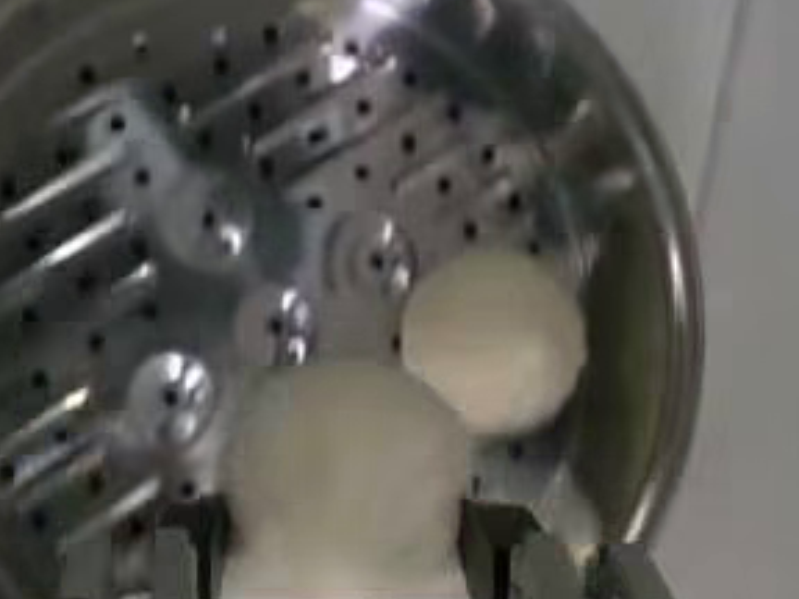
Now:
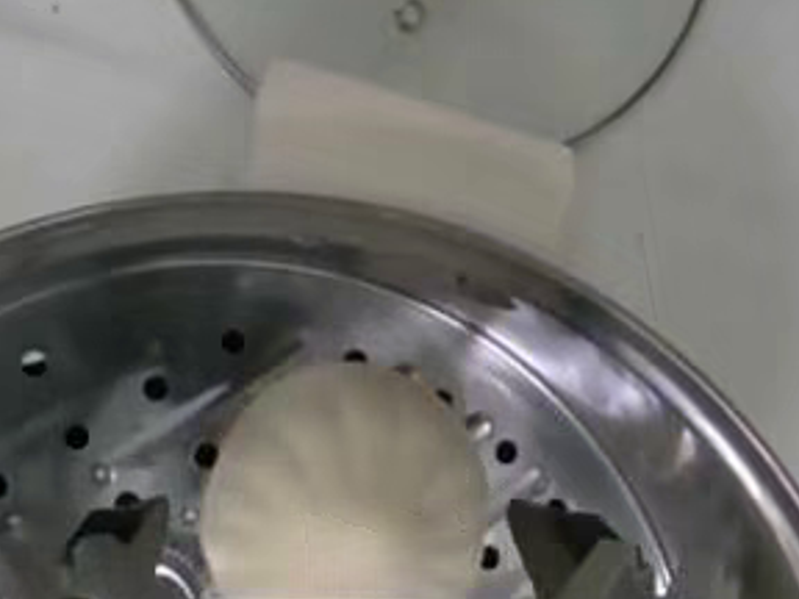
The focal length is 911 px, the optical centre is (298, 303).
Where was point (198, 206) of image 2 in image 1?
out of view
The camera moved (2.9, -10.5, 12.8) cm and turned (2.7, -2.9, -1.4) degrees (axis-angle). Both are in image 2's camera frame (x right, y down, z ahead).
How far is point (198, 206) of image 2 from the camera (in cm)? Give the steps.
Match in image 1: out of view, so can't triangulate
Depth ≈ 20.2 cm
